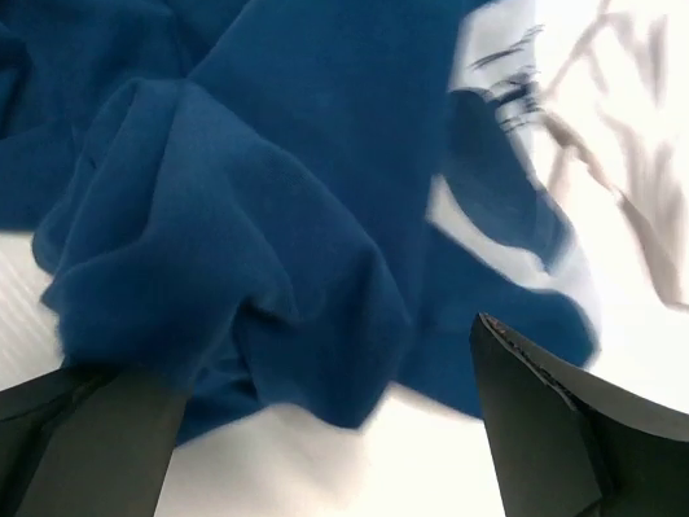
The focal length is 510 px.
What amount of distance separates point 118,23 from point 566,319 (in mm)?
198

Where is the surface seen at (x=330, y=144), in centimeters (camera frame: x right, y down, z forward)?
(-0.4, -3.7, 16.6)

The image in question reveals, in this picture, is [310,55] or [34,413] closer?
[34,413]

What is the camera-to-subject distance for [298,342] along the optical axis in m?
0.16

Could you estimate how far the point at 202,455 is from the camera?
0.22m

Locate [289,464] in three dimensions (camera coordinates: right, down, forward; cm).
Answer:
(-2.5, 9.4, 22.8)

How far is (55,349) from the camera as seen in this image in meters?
0.21

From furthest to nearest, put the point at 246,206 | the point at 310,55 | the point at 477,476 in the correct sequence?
the point at 477,476, the point at 310,55, the point at 246,206

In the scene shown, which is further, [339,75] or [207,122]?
[339,75]

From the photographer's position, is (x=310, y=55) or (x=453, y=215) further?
(x=453, y=215)

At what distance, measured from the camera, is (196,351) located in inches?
4.77

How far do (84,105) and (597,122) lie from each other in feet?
0.75

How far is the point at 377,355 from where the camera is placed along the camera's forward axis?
0.16 m

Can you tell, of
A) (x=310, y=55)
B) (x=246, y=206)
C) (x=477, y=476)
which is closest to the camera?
(x=246, y=206)

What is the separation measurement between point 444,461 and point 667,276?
0.15 meters

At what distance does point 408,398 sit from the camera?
0.24m

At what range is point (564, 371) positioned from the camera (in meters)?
0.10

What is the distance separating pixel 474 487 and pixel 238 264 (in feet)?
0.64

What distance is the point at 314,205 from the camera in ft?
0.46

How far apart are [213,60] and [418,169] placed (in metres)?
0.07

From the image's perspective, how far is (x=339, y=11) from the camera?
0.17m

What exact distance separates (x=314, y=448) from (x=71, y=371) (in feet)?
0.50

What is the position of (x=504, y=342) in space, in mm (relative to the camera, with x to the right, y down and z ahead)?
(38, 20, 120)
